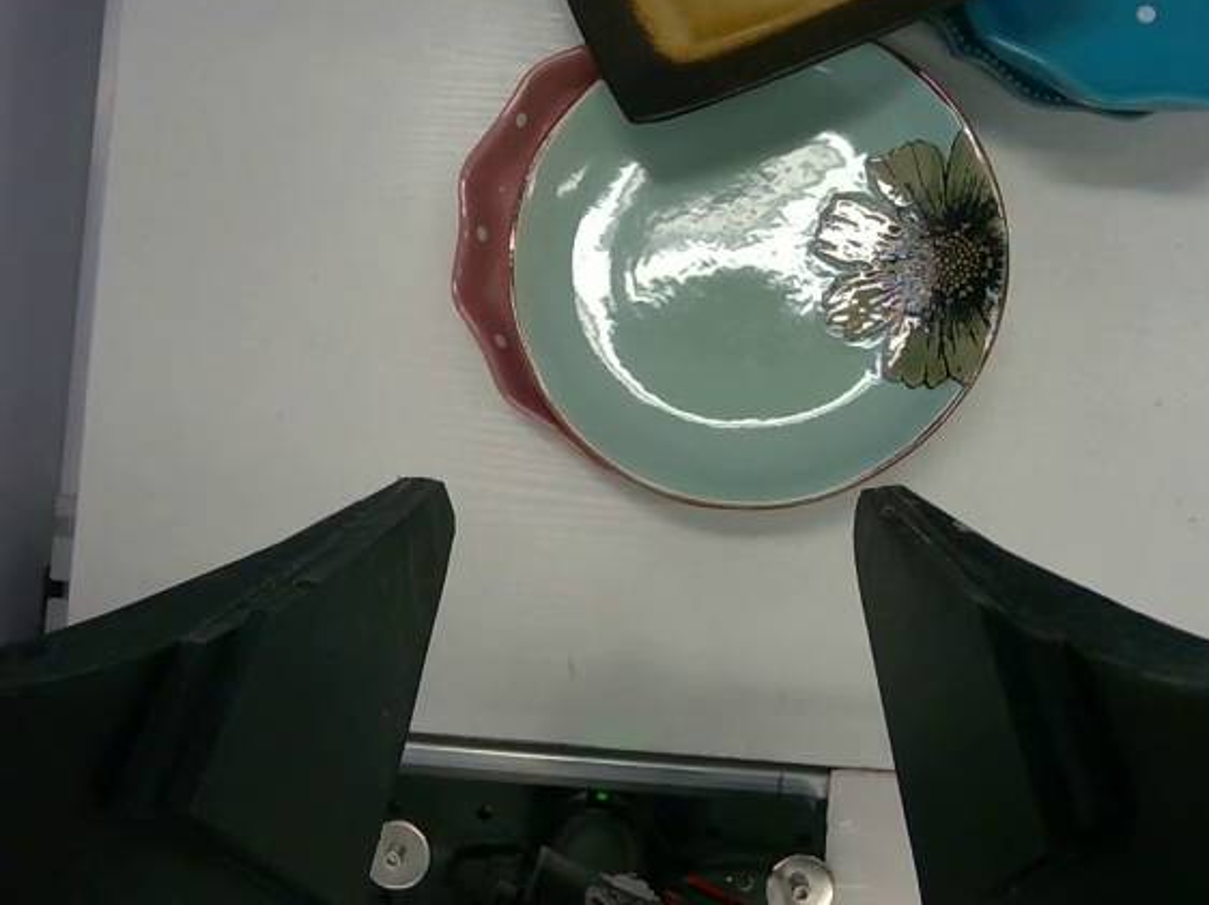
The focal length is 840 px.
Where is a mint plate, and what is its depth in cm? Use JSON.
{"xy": [734, 282], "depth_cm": 34.5}
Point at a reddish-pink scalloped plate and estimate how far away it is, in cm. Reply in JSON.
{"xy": [485, 261], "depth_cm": 34.6}
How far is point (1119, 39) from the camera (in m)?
0.331
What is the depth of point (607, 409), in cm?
33.5
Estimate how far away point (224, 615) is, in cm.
8.3
